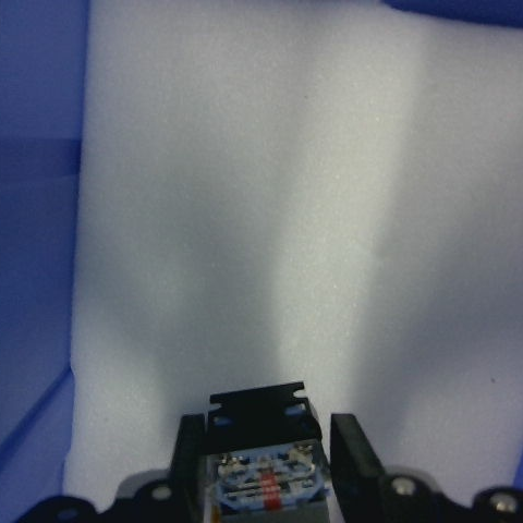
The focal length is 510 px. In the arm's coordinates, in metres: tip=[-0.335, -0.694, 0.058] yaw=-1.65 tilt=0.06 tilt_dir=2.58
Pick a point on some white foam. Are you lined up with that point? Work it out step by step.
White foam: pixel (328, 201)
Where the gripper would land: (267, 445)
Gap right in the image ≈ 0.023 m
Gap up in the image ≈ 0.075 m
Image right, in the arm's axes = (cos(yaw), sin(yaw)) = (cos(-1.65), sin(-1.65)) = (-0.079, -0.997)
Image up, in the arm's axes = (-sin(yaw), cos(yaw)) = (0.997, -0.079)
Move = gap right * image right + gap up * image up = 0.023 * (-0.079, -0.997) + 0.075 * (0.997, -0.079) = (0.073, -0.029) m
Goal = tip + move = (-0.335, -0.694) + (0.073, -0.029) = (-0.262, -0.723) m
Length of the move = sqrt(0.073^2 + (-0.029)^2) = 0.079 m
Lined up (within 0.02 m)? 0.079 >= 0.02, so no
